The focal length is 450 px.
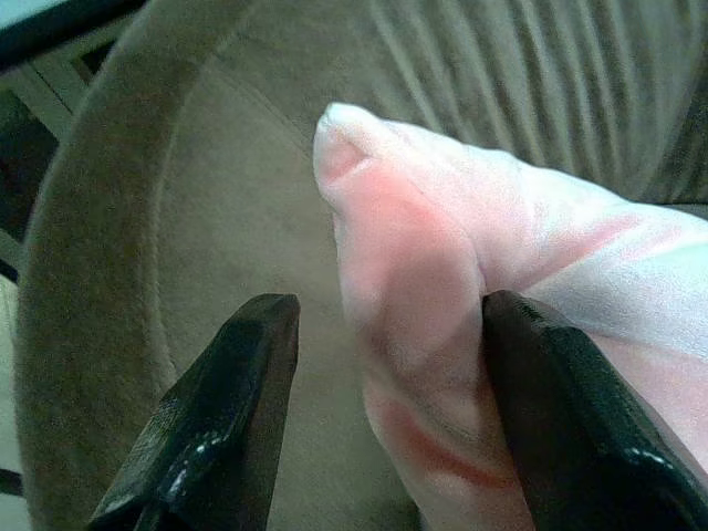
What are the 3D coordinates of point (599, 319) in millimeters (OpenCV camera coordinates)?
(55, 12, 101)

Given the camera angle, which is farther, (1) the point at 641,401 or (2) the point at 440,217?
(2) the point at 440,217

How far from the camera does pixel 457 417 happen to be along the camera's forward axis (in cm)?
8.9

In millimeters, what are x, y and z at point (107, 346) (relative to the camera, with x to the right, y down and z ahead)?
(-120, 39, 218)

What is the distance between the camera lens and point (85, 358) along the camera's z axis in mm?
218

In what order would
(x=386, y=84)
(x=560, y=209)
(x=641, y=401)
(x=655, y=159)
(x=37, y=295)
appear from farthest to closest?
(x=655, y=159) > (x=386, y=84) > (x=37, y=295) > (x=560, y=209) > (x=641, y=401)

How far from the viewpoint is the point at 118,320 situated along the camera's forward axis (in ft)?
0.727

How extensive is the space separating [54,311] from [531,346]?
0.779 ft

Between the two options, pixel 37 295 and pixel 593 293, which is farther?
pixel 37 295

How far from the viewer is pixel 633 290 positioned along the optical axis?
0.340 ft

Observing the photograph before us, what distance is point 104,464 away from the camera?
0.211 metres

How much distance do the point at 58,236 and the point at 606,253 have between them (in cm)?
26.0

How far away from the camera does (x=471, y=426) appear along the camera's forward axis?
0.291 feet

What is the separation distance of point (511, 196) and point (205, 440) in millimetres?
89

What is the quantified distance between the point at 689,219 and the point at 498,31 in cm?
29.7

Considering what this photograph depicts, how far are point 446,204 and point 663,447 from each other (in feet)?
0.201

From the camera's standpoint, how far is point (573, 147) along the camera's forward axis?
0.418 metres

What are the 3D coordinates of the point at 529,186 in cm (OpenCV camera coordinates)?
(4.5, -2.1, 11.7)

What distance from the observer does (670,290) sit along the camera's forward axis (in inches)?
4.05

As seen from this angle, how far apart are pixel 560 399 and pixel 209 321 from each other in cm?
19.7

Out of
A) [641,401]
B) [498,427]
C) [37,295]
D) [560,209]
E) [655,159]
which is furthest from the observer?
[655,159]

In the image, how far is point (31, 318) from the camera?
0.231 metres

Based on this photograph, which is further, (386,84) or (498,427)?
(386,84)
